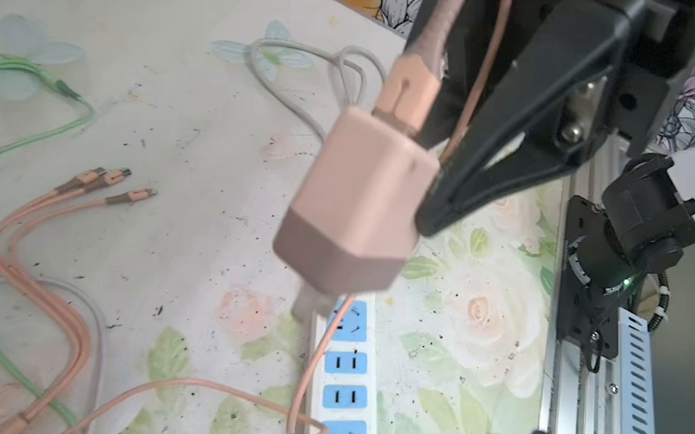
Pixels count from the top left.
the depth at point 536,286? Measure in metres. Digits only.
0.451
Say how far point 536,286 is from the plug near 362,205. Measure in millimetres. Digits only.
406
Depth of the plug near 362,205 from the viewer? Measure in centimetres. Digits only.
11.1
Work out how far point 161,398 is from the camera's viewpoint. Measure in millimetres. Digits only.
337
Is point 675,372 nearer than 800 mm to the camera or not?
yes
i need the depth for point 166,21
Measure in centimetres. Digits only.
54.5
